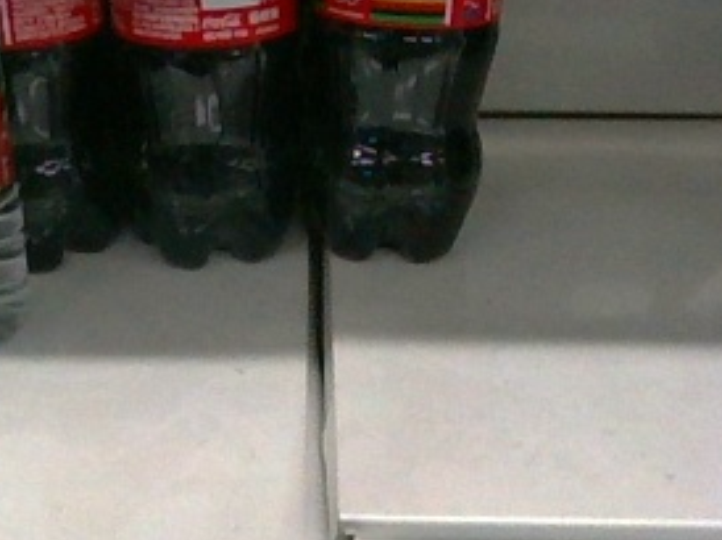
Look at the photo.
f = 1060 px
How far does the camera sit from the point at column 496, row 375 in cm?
Approximately 39.1 cm.

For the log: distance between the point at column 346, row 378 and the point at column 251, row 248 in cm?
Approximately 11.0 cm.

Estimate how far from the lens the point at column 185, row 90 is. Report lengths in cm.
Approximately 42.2 cm.

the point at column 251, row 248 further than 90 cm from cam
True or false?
False.

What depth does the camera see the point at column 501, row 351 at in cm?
Approximately 40.7 cm.

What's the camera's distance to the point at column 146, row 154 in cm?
Approximately 44.0 cm.

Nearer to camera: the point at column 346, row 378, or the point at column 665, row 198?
The point at column 346, row 378.

